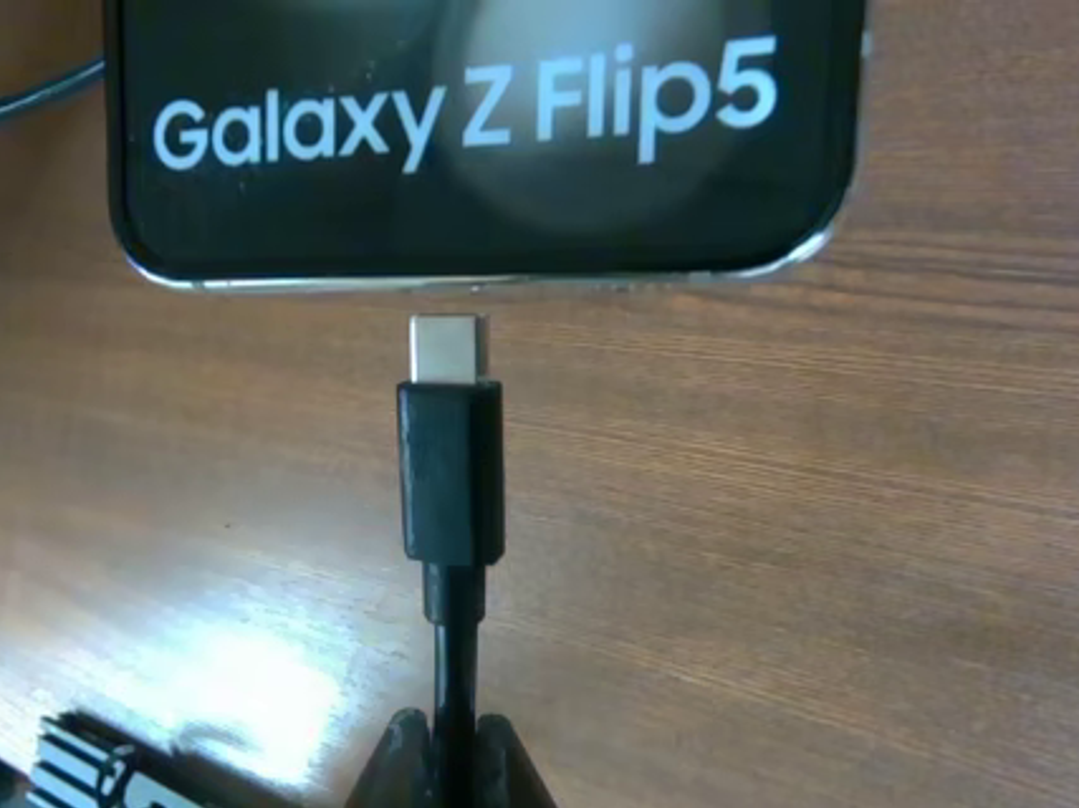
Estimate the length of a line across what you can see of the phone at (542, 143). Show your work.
True span ≈ 7.2 cm
Opposite edges: (109, 143), (855, 143)
Apparent span = 855 - 109 = 746 px
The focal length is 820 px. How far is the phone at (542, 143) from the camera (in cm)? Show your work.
Distance = focal length * true span / apparent span = 820 * 7.2 / 746 = 7.9 cm
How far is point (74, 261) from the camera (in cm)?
64.4
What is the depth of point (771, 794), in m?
0.35
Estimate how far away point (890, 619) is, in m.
0.33
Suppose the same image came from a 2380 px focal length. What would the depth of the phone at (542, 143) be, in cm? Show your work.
Distance = focal length * true span / apparent span = 2380 * 7.2 / 746 = 23.0 cm
